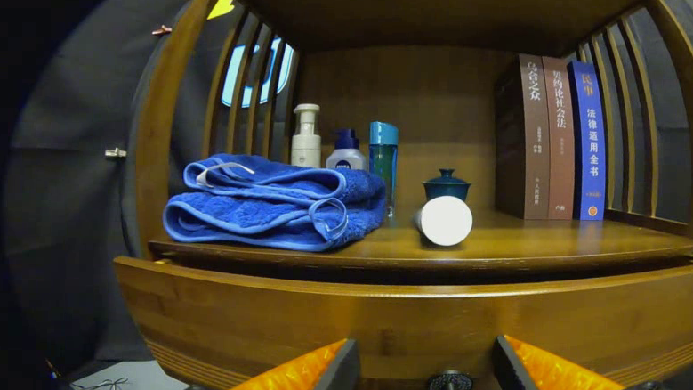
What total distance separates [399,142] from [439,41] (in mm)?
254

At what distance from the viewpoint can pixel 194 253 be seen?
0.21 metres

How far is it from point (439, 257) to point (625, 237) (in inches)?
7.87

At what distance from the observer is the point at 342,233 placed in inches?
7.79

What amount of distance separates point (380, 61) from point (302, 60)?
0.523 feet

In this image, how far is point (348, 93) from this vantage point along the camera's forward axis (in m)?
0.53

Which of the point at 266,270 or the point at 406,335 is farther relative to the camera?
the point at 266,270

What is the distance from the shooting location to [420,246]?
205 mm

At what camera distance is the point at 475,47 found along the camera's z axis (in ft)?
1.57

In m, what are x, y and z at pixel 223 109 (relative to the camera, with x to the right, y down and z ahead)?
(-0.177, -0.135, 0.364)

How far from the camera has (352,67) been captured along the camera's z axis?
0.53 meters

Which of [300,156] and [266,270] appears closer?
[266,270]

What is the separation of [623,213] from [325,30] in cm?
59.2

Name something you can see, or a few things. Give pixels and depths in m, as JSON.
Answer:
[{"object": "white pump bottle", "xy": [305, 136], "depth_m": 0.419}, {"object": "teal bottle", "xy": [383, 157], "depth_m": 0.384}, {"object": "countertop", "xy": [527, 242], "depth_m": 0.194}, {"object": "white cylinder", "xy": [444, 220], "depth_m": 0.203}, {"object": "small blue-capped bottle", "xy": [344, 150], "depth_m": 0.424}, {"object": "folded blue towel", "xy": [269, 206], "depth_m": 0.213}]

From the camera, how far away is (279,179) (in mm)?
243

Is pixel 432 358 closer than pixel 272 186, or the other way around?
pixel 432 358

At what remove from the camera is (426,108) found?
500mm

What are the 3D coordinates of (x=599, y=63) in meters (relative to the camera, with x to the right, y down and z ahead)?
(0.373, -0.270, 0.290)
